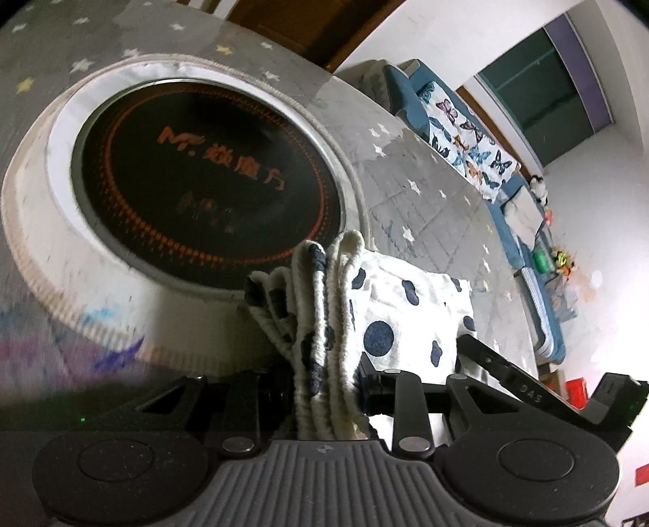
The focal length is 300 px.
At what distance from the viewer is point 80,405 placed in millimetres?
93

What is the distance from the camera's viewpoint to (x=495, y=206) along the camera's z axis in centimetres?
230.2

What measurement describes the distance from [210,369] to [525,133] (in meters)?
3.756

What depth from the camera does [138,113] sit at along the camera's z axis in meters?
0.173

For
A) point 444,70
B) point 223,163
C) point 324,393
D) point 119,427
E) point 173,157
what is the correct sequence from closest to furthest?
point 119,427, point 324,393, point 173,157, point 223,163, point 444,70

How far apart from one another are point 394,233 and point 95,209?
0.270 meters

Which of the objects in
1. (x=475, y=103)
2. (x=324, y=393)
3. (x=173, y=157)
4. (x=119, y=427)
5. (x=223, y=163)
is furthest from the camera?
(x=475, y=103)

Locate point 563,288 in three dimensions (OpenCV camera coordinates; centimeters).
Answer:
(227.7, 1.3, 224.0)

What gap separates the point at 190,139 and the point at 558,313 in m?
3.119

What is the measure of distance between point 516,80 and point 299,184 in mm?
3308

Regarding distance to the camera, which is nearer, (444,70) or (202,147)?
(202,147)

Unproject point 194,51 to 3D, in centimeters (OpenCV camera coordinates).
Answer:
(-14.9, -26.8, 24.1)

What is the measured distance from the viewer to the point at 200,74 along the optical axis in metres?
0.234

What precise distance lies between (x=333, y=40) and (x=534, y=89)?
2170 mm

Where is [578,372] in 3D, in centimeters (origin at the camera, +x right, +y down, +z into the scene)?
(242.9, 82.4, 205.6)

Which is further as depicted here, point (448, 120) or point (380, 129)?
point (448, 120)

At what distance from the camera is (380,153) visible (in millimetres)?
380

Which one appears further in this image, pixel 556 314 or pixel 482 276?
pixel 556 314

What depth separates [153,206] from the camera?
0.159 meters

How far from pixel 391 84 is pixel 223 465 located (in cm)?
179.4

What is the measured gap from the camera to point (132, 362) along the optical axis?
11.9cm

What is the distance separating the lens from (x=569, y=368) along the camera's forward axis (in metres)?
2.157

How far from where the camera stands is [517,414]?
0.065 metres
